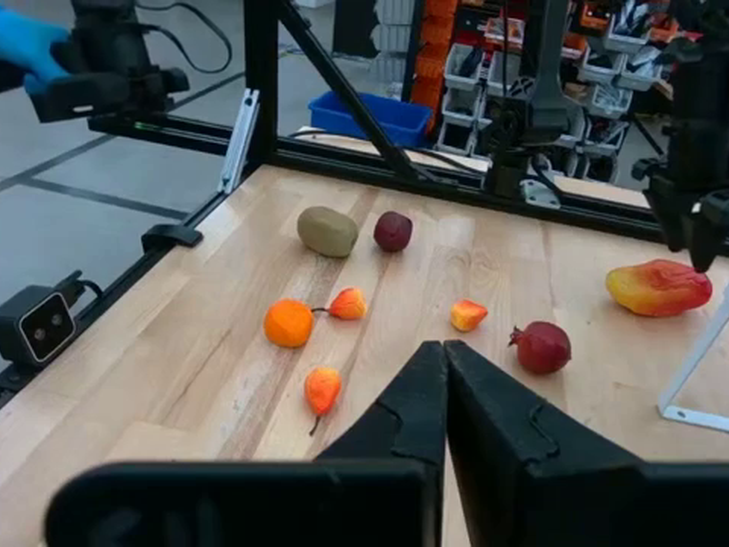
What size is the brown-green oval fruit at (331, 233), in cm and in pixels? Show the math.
Real span ~ 6.8 cm
Endpoints: (299, 217), (353, 244)
Span in pixels = sqrt((353 - 299)**2 + (244 - 217)**2) = 60 px
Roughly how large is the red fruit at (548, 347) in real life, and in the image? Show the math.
Real span ~ 4.4 cm
Endpoints: (518, 347), (570, 347)
Span in pixels = 570 - 518 = 52 px
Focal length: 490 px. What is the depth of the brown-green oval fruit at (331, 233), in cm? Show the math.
Distance = focal length * real span / span in pixels = 490 * 6.8 / 60 = 55.5 cm
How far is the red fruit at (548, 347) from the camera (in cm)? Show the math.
Distance = focal length * real span / span in pixels = 490 * 4.4 / 52 = 41.5 cm
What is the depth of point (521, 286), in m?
0.565
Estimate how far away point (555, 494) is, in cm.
4.7
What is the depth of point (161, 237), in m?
0.539
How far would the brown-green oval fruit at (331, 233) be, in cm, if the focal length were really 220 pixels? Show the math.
Distance = focal length * real span / span in pixels = 220 * 6.8 / 60 = 24.9 cm
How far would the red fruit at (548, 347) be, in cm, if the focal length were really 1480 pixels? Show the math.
Distance = focal length * real span / span in pixels = 1480 * 4.4 / 52 = 125.2 cm
